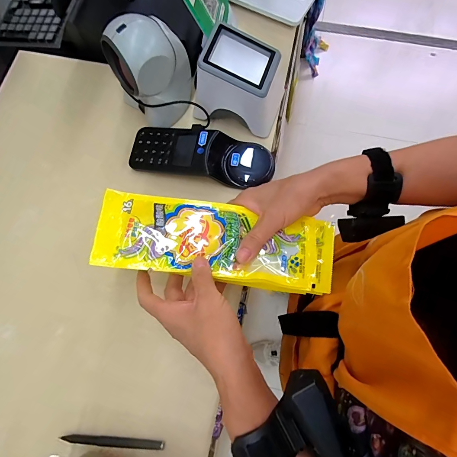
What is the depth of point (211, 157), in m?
0.442
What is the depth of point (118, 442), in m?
0.365
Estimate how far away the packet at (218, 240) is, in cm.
33.1
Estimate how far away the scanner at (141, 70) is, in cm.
43.0
